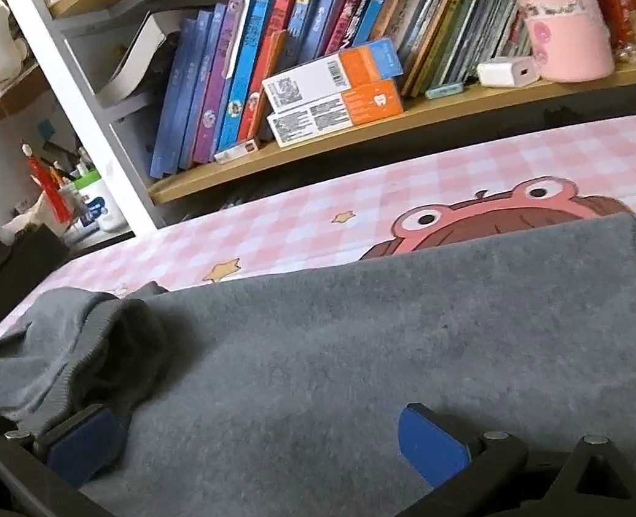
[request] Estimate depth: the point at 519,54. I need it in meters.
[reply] 0.444 meters
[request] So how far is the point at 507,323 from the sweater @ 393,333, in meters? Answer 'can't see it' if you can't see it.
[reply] 0.050 meters
